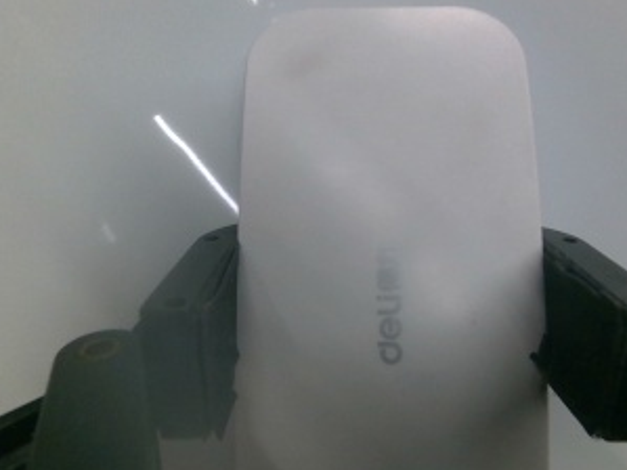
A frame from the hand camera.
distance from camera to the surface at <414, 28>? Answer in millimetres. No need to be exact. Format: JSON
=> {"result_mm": 94}
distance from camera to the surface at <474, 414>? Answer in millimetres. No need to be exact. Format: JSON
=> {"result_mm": 84}
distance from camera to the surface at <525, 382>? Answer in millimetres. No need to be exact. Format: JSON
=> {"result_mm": 84}
